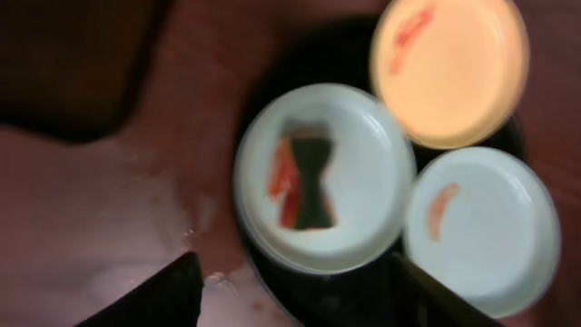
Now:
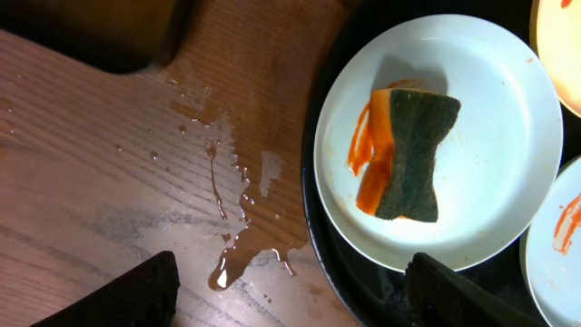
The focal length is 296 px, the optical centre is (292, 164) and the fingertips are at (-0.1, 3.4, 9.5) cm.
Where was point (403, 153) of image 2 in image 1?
[306, 181]
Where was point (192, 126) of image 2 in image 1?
[138, 182]
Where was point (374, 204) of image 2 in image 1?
[292, 221]
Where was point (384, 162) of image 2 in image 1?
[294, 189]
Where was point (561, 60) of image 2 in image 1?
[402, 106]
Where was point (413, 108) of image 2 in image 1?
[305, 149]
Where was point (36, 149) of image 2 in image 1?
out of view
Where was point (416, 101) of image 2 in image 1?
[306, 144]
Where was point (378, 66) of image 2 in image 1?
[280, 124]
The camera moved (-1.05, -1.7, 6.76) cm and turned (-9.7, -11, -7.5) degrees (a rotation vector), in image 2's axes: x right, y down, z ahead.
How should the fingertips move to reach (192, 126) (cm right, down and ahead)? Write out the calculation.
In image 1: (138, 182)
Lens distortion: small, but there's too little parallax to triangulate reliably
Depth ≈ 21.1 cm
Right of the camera = (x − centre x) × depth ÷ focal length = (192 − 292) × 21.1 ÷ 296 = -7.1 cm
Down from the camera = (y − centre y) × depth ÷ focal length = (126 − 164) × 21.1 ÷ 296 = -2.7 cm
Offset = (right, down, depth) − fingertips = (-7.1, -2.7, 21.1) − (-0.1, 3.4, 9.5) = (-7.0, -6.1, 11.6) cm
Is that point where the fingertips would close? no
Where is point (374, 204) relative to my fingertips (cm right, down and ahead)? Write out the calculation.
In image 1: (292, 221)
Lens distortion: small
Without the rotation = (292, 221) rotated by (9.7, 11, 7.5) degrees = (345, 174)
Disparity in y = 174 − 204 = -30 px
Pixels from centre = 174 − 164 = 10 px
Depth = (focal length × move down − pixels from centre × move ahead) ÷ disparity = (296 × (-1.7) − 10 × 6.76) ÷ (-30) = (-503.2 − 67.6) ÷ (-30) = -570.8 ÷ (-30) = 19.0 cm
Right of the camera = (x − centre x) × depth ÷ focal length = (374 − 292) × 19.0 ÷ 296 = 5.3 cm
Down from the camera = (y − centre y) × depth ÷ focal length = (204 − 164) × 19.0 ÷ 296 = 2.6 cm
Offset = (right, down, depth) − fingertips = (5.3, 2.6, 19.0) − (-0.1, 3.4, 9.5) = (5.4, -0.8, 9.5) cm
Is that point where the fingertips would close? no
